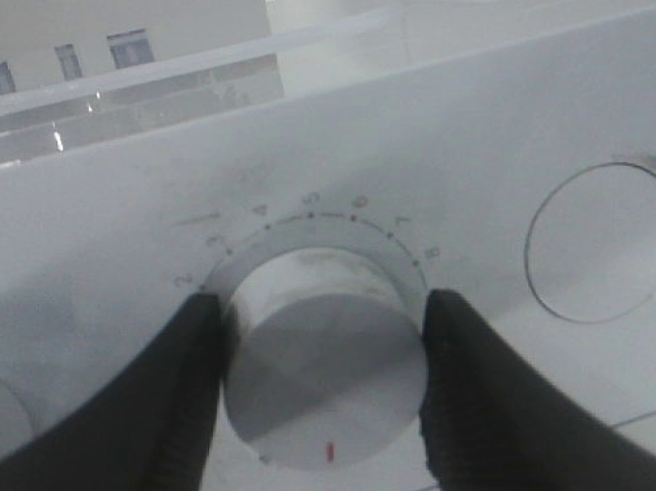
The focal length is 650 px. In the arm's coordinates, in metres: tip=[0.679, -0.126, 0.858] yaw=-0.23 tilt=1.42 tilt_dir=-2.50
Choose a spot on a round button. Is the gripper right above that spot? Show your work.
Round button: at (604, 243)
Spot straight below the gripper: (317, 345)
Error right in the picture ~ -0.007 m (measured parallel to the ground, though from here the point appears right of the landing spot)
Error up in the picture ~ -0.009 m (measured parallel to the ground, though from here the point appears above the landing spot)
Picture right, in the arm's axes = (cos(yaw), sin(yaw)) = (cos(-0.23), sin(-0.23)) = (0.974, -0.228)
Picture up, in the arm's axes = (-sin(yaw), cos(yaw)) = (0.228, 0.974)
Move = error right * picture right + error up * picture up = -0.007 * (0.974, -0.228) + (-0.009) * (0.228, 0.974) = (-0.009, -0.007) m
Target = tip + move = (0.679, -0.126) + (-0.009, -0.007) = (0.670, -0.133) m
Distance to move = sqrt((-0.009)**2 + (-0.007)**2) = 0.011 m
Lined up (within 0.02 m)? 0.011 < 0.02, so yes
